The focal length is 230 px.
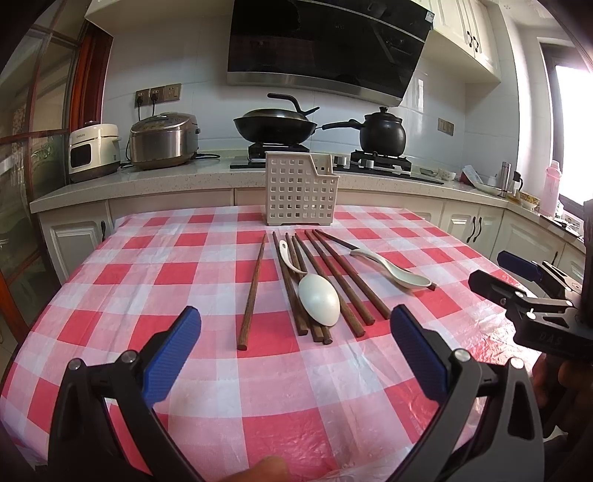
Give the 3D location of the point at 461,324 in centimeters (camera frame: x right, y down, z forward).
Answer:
(20.3, 9.9, 21.3)

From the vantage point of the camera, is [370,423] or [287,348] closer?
[370,423]

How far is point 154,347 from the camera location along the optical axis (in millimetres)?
71

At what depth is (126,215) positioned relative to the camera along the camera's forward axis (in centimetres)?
51.2

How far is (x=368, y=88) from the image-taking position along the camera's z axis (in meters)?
0.92

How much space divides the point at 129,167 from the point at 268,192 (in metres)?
0.85

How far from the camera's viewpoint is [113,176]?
24.14 inches

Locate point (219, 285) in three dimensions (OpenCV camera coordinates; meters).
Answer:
(-0.094, 0.051, 0.272)

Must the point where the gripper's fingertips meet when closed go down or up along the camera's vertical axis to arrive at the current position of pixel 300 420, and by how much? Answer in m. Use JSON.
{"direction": "down", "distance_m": 0.091}

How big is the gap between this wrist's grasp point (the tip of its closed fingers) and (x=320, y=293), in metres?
0.10

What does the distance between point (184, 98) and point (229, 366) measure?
46.37 inches

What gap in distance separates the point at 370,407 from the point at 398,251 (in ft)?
1.00

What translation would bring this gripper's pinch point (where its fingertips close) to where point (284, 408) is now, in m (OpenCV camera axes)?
(-0.008, 0.086, 0.007)

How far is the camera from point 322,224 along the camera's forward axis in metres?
0.49

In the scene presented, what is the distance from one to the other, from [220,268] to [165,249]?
0.13 meters

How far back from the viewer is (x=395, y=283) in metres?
0.30

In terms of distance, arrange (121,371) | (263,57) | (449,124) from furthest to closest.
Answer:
(449,124), (263,57), (121,371)

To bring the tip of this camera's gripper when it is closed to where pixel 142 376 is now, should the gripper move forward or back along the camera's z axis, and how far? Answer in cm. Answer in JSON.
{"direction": "back", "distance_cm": 7.4}

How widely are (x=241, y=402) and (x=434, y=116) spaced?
172.1cm

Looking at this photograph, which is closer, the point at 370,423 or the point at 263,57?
the point at 370,423

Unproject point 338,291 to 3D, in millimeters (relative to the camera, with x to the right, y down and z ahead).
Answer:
(53, 58, 274)

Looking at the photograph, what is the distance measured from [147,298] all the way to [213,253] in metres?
0.14

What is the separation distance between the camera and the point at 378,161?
82.6 cm

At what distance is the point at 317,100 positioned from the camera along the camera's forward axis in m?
1.01

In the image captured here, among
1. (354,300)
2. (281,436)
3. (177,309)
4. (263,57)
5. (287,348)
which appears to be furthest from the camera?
(263,57)

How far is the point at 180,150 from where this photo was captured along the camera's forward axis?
2.259 ft

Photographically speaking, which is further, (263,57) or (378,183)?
(263,57)
